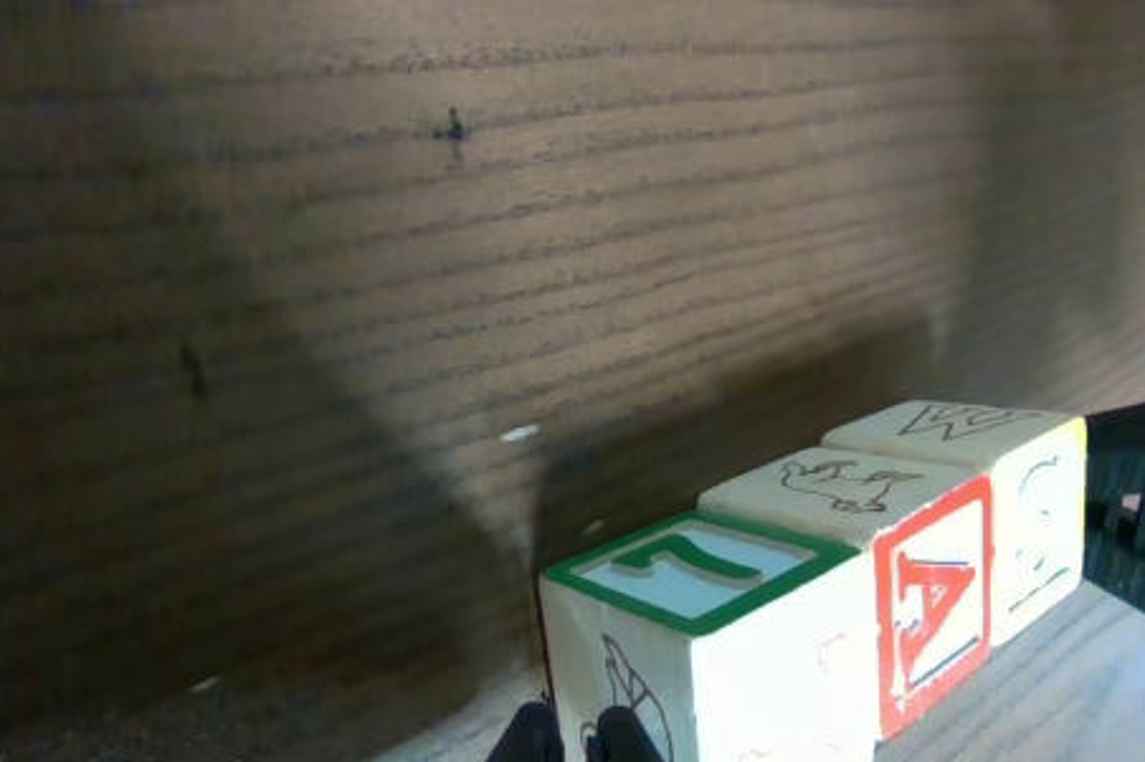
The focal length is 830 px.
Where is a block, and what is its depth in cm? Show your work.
Position in the image: (1017, 444)
Edges: (925, 400), (1079, 581)
Size in the image = sqrt((1079 - 925)^2 + (581 - 400)^2) = 238 px
Physical size ≈ 3.7 cm
Distance from the camera = focal length * physical size / size in the image = 830 * 3.7 / 238 = 12.9 cm
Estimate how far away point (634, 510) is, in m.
0.117
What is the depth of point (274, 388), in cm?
8.4
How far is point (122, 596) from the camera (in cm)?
7.8
